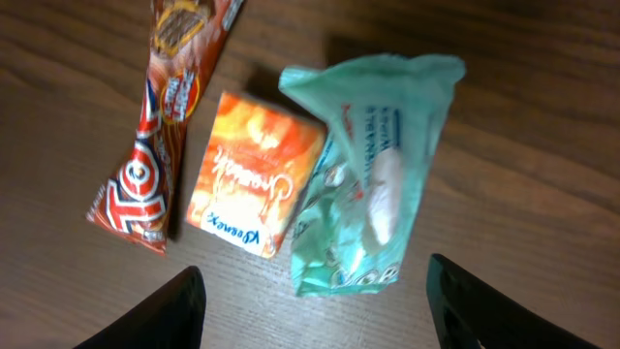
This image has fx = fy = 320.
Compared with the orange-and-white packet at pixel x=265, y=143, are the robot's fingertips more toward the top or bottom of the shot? bottom
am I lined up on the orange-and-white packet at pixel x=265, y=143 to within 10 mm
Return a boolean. false
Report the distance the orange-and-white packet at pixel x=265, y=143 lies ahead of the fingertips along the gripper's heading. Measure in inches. 2.7
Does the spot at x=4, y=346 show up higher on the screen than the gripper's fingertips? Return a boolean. false
